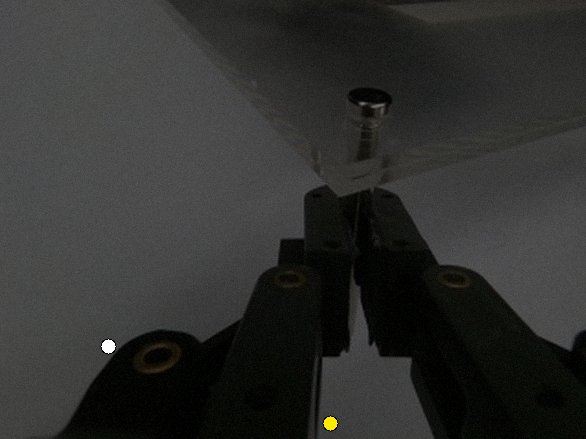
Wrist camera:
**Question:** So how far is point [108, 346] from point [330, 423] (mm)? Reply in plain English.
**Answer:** Roughly 78 mm in a straight line.

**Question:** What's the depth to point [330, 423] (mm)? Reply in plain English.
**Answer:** 131 mm.

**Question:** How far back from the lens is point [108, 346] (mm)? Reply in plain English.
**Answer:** The camera is 137 mm from point [108, 346].

